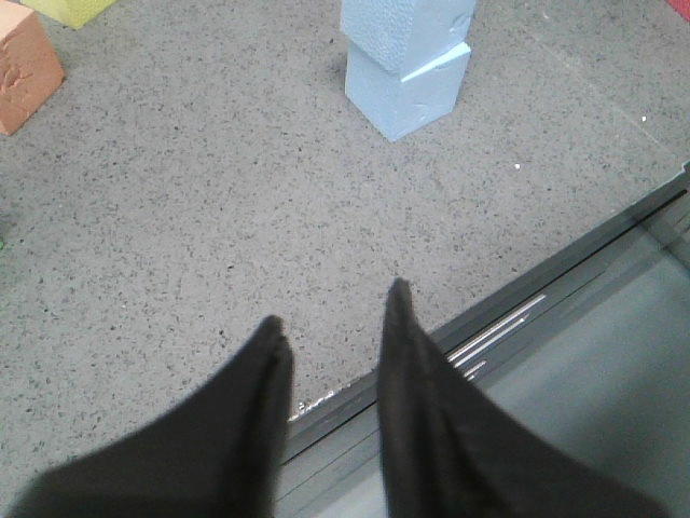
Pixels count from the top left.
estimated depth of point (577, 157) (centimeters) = 38.7
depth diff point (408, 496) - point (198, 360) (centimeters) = -20.5
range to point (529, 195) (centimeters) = 36.6
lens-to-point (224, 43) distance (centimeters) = 42.9
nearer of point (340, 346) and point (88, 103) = point (340, 346)
